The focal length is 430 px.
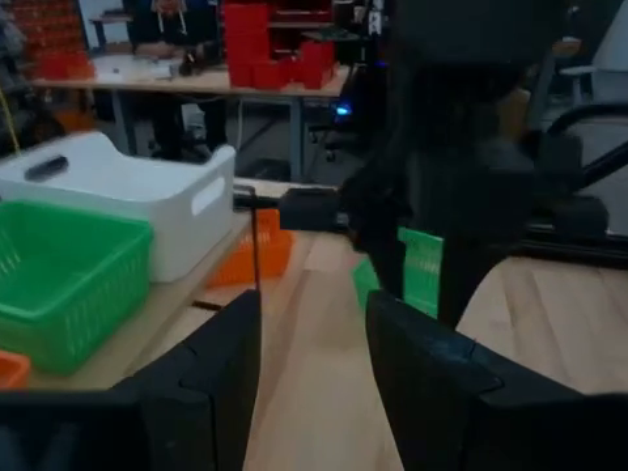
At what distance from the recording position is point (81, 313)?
258mm

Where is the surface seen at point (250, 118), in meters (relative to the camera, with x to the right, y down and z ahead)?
(-0.568, -1.040, 3.739)

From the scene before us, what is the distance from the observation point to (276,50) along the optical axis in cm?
231.9

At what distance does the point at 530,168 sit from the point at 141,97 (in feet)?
10.674

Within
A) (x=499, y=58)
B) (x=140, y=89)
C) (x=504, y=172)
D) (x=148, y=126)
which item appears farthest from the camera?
(x=148, y=126)

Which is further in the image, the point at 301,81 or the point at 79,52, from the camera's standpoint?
the point at 79,52

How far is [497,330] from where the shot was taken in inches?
21.17

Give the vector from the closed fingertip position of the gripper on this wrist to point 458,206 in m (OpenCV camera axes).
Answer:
(0.062, -0.033, 0.084)

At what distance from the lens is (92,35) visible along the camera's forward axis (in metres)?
4.518

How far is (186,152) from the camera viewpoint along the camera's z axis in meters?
3.495

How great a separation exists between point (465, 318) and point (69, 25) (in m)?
5.154

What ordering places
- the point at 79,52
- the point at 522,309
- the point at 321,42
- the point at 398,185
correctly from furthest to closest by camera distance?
the point at 79,52 > the point at 321,42 > the point at 522,309 > the point at 398,185

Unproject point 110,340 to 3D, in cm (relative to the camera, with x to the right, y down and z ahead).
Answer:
(-14.7, 7.6, 29.4)

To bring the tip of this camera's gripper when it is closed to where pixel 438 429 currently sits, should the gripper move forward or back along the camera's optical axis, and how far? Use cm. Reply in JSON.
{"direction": "back", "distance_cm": 3.8}

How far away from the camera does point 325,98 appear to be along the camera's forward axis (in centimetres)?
224.7

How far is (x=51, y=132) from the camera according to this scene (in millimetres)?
3498

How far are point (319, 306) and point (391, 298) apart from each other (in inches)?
18.70

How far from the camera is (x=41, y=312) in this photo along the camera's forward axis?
231mm

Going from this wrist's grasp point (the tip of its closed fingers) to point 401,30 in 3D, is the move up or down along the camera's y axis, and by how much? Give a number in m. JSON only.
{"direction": "up", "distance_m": 0.098}

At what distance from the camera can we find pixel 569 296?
60.4cm

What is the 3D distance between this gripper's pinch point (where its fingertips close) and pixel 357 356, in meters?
0.405

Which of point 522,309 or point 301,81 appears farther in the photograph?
point 301,81

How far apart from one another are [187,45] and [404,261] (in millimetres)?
2930

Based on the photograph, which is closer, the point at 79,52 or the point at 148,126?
the point at 79,52

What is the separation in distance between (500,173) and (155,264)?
0.860 ft

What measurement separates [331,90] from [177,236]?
6.873ft

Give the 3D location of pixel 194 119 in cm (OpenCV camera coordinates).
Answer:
(-101.1, -97.5, 350.6)
